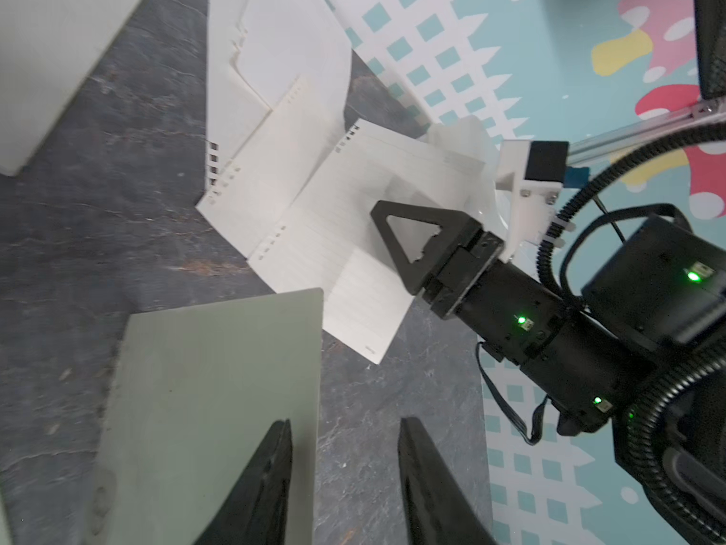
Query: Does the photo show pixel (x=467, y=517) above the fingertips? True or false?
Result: False
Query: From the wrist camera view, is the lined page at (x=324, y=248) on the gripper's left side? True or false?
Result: True
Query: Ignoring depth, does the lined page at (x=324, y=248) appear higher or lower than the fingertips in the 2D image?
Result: Higher
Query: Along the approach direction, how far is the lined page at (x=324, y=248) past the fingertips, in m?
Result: 0.21 m
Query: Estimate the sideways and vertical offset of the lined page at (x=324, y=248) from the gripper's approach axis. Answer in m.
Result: Left by 0.01 m, down by 0.04 m
